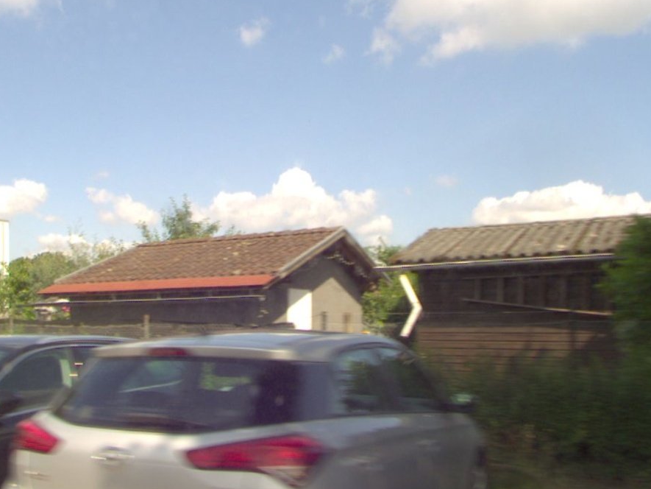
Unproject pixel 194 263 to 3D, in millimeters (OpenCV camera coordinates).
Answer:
(-2540, 348, 13772)

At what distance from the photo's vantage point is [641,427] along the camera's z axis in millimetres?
7606

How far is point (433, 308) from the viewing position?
37.0ft

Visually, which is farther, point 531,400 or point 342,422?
point 531,400

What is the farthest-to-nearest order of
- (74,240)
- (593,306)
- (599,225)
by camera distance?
(74,240) > (599,225) > (593,306)

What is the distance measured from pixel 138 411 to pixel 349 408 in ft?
3.48

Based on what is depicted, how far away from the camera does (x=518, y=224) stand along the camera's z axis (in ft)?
41.5

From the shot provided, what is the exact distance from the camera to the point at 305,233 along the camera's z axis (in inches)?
572

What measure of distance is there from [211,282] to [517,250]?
15.9ft

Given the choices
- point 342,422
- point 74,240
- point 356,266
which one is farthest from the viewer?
point 74,240

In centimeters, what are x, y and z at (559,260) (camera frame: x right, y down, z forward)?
(307, 23, 1015)

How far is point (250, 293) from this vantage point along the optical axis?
38.8ft

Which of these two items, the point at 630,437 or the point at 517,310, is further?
the point at 517,310

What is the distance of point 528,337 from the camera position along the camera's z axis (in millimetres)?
10636

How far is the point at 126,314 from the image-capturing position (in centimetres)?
1293

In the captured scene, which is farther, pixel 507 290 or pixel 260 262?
pixel 260 262

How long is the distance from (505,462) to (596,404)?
110 centimetres

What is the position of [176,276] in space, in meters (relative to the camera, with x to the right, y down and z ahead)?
(-2.74, 0.55, 12.96)

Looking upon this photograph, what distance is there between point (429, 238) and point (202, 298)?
404 cm

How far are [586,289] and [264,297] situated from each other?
4.59 m

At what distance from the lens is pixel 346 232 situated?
14.3m

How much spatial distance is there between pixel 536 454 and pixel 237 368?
585 cm

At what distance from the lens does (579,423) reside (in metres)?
7.81
